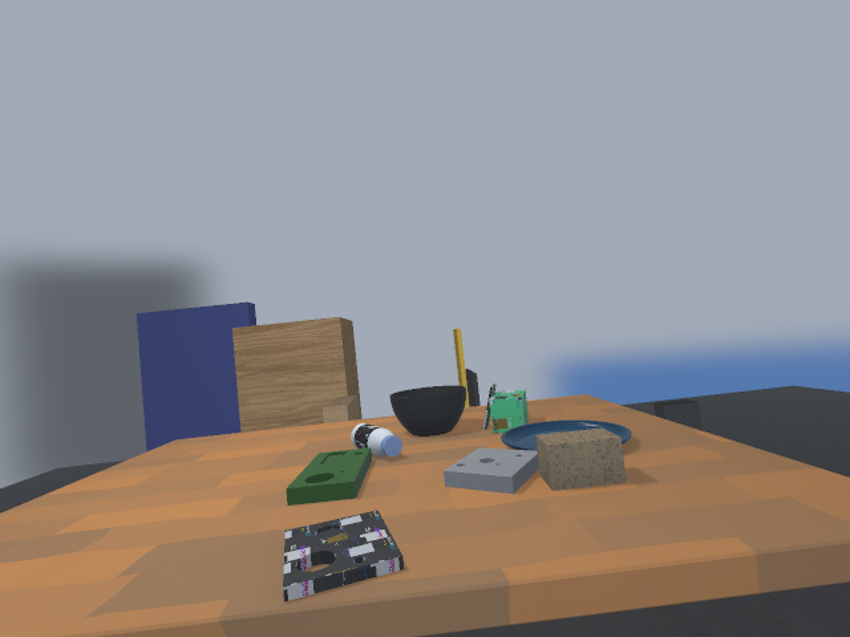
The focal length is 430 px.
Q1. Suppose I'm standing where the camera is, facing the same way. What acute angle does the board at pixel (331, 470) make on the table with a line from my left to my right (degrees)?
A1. approximately 90 degrees

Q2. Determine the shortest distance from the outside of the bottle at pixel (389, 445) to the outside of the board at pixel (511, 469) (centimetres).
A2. approximately 12 cm

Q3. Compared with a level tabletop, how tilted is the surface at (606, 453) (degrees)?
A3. approximately 90 degrees

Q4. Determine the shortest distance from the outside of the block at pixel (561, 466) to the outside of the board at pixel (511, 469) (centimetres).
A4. approximately 1 cm

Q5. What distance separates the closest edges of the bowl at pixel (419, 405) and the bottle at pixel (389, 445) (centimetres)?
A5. approximately 6 cm

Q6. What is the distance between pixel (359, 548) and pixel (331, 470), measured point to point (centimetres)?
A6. approximately 21 cm

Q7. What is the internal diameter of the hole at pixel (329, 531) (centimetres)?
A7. approximately 3 cm

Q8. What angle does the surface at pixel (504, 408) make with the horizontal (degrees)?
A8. approximately 90 degrees

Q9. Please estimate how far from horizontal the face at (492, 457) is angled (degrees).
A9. approximately 3 degrees

